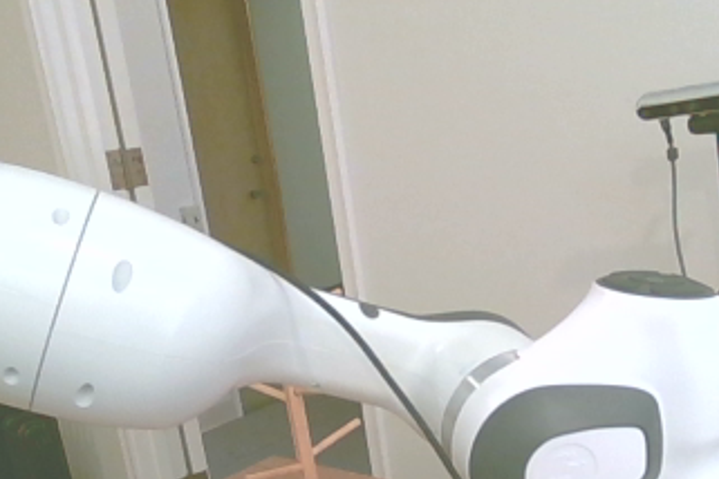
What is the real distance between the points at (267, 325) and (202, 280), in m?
0.085
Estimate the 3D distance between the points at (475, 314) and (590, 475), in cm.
16.1
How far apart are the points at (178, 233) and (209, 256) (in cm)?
1.7
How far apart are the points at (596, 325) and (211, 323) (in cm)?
20.8
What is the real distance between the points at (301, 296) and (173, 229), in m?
0.123
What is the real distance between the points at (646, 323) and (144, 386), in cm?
26.0
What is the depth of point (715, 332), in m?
0.485
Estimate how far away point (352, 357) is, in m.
0.542
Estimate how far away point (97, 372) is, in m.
0.380
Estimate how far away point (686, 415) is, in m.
0.489
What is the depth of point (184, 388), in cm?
40.3
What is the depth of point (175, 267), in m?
0.390
